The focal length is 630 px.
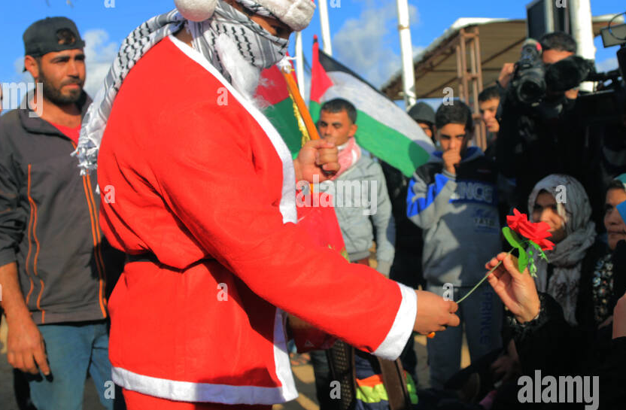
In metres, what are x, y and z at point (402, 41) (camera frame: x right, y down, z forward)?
(1.59, -2.89, 11.33)

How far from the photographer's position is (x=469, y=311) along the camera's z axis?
4.20 m

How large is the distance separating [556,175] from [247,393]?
2589 millimetres

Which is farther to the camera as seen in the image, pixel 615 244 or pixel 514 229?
pixel 615 244

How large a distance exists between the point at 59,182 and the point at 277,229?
1.82m

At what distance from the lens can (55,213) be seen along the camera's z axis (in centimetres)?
298

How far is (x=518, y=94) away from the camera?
3547 mm

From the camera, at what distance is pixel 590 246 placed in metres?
3.46

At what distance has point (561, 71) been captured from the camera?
338cm

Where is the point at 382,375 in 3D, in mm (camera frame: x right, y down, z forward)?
(290, 712, 2608)

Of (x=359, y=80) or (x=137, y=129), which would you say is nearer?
(x=137, y=129)

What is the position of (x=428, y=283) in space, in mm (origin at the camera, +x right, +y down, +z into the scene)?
(835, 566, 4535)

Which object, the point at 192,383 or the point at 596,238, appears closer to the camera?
the point at 192,383

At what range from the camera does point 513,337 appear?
2.60 m

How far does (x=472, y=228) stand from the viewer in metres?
4.37

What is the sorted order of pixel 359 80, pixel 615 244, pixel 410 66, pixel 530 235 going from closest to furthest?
pixel 530 235 → pixel 615 244 → pixel 359 80 → pixel 410 66

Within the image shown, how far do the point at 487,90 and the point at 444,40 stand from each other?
21.4 feet

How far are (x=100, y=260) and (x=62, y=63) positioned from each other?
1004 mm

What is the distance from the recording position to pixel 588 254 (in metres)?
3.44

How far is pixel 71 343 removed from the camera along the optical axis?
2.99 m

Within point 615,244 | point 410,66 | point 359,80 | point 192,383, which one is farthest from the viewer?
point 410,66

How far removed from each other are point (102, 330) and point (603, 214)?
9.50 ft

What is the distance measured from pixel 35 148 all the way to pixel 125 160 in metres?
1.61
